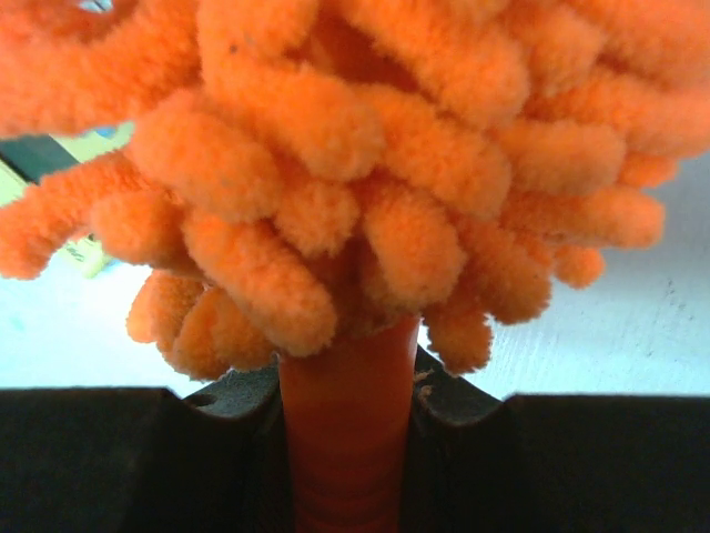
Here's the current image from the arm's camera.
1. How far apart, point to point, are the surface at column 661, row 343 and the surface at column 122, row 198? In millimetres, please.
221 mm
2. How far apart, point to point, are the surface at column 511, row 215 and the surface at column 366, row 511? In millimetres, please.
66 mm
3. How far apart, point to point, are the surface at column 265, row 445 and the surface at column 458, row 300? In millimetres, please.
37 mm
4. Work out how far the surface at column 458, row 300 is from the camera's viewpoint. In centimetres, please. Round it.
7 cm
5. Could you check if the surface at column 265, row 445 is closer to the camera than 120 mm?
Yes
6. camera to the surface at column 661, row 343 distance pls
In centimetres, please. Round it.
19 cm
